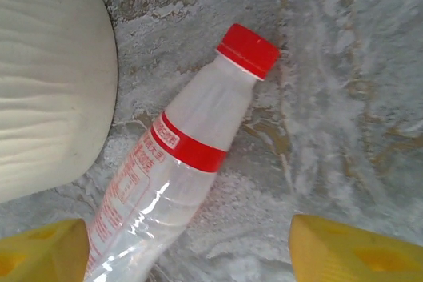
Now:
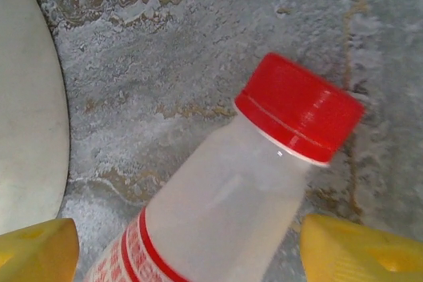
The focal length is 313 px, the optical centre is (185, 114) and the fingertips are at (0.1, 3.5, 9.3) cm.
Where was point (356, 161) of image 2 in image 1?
[282, 87]
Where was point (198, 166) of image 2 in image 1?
[196, 81]
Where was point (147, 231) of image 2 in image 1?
[165, 114]
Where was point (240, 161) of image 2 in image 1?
[219, 76]
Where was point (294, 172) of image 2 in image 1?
[247, 83]
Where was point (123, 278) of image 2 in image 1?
[150, 139]
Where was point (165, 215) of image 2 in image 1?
[176, 104]
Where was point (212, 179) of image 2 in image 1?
[203, 85]
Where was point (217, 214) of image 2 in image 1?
[204, 100]
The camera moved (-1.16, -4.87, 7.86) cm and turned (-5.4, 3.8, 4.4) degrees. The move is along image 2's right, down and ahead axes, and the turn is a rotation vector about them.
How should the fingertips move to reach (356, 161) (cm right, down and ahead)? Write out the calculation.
Same point in image 1: (282, 87)
Lens distortion: small
With the camera's turn undone = (282, 87) rotated by (5.4, -3.8, -4.4) degrees = (257, 51)
Shift in y = 51 - 161 = -110 px
Pixels from centre = 51 - 114 = -63 px
Depth = (focal length × move down - pixels from centre × move ahead) / shift = (313 × (-4.87) - (-63) × 7.86) / (-110) = (-1524.31 - (-495.18)) / (-110) = -1029.13 / (-110) = 9.4 cm
Right of the camera = (x - centre x) × depth / focal length = (356 - 185) × 9.4 / 313 = 5.1 cm
Down from the camera = (y - centre y) × depth / focal length = (161 - 114) × 9.4 / 313 = 1.4 cm
From the fingertips = (right, down, depth) - fingertips = (5.1, 1.4, 9.4) - (0.1, 3.5, 9.3) = (5.0, -2.1, 0.1) cm
Would the fingertips close on that exact spot? no
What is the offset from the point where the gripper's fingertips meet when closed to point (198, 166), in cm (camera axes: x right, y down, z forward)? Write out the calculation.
Same point in image 1: (196, 81)
Lens distortion: small
With the camera's turn undone = (196, 81) rotated by (5.4, -3.8, -4.4) degrees = (171, 51)
Shift in y = 51 - 166 = -115 px
Pixels from centre = 51 - 114 = -63 px
Depth = (focal length × move down - pixels from centre × move ahead) / shift = (313 × (-4.87) - (-63) × 7.86) / (-115) = (-1524.31 - (-495.18)) / (-115) = -1029.13 / (-115) = 8.9 cm
Right of the camera = (x - centre x) × depth / focal length = (198 - 185) × 8.9 / 313 = 0.4 cm
Down from the camera = (y - centre y) × depth / focal length = (166 - 114) × 8.9 / 313 = 1.5 cm
From the fingertips = (right, down, depth) - fingertips = (0.4, 1.5, 8.9) - (0.1, 3.5, 9.3) = (0.3, -2.0, -0.4) cm
Would the fingertips close on that exact spot? no
